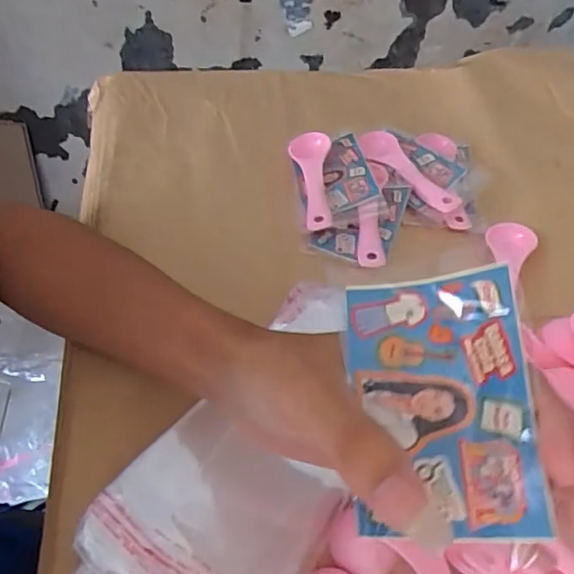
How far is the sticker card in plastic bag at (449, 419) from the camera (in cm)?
19.4
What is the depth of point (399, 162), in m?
0.472
